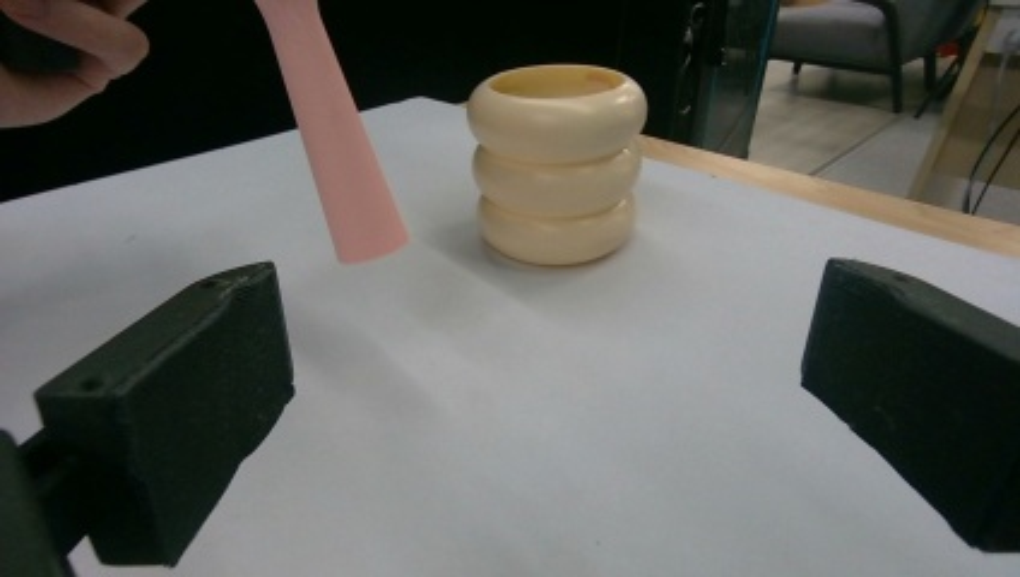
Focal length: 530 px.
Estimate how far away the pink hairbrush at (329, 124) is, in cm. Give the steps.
Real span ≈ 2.3 cm
Endpoints: (302, 134), (357, 115)
Span in the image = √((357 - 302)² + (134 - 115)²) = 58 px
Distance from the camera = focal length · real span / span in the image = 530 · 2.3 / 58 = 21.0 cm
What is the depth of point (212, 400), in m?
0.069
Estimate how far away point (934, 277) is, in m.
0.294
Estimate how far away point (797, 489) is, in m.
0.189
